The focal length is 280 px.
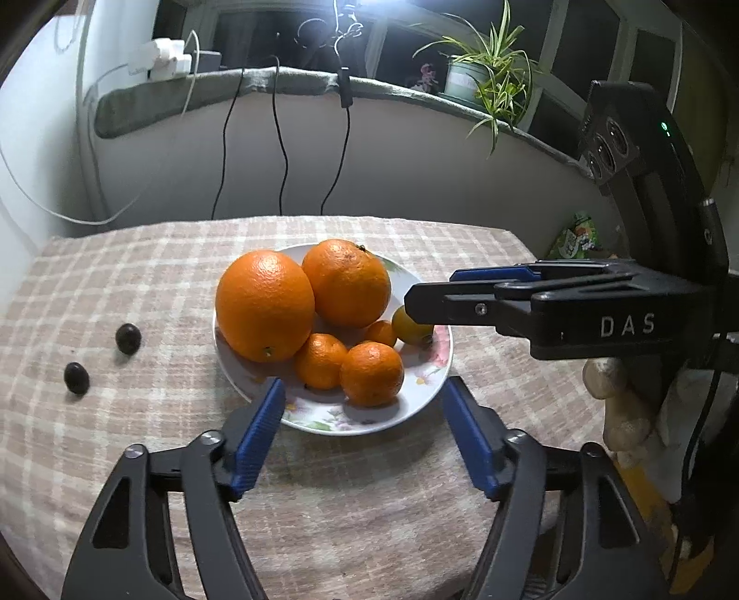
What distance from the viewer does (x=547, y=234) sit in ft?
2.232

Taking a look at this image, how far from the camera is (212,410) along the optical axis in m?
0.159

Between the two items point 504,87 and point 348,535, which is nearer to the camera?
point 348,535

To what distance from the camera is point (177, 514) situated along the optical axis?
0.340 feet

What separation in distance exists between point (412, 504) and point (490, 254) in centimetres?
35.5

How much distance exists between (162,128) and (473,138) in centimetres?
54.9

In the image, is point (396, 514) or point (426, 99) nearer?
point (396, 514)

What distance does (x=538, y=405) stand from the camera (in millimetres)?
208

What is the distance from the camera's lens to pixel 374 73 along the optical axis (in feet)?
2.795

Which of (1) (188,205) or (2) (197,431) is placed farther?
(1) (188,205)

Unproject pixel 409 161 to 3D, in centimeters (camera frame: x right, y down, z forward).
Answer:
(8.2, -26.3, 46.1)

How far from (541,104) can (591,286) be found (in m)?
1.681

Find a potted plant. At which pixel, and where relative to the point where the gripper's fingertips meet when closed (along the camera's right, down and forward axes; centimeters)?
[467,79], offset (20.5, -48.7, 27.0)

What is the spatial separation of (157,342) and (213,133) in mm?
345

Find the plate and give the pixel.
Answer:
(427, 397)

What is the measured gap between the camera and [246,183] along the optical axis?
0.418 metres

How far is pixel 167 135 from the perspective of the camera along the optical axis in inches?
12.20

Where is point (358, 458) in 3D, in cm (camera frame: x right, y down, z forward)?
(-0.4, 9.4, 15.9)

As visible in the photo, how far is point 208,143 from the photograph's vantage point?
0.348 meters
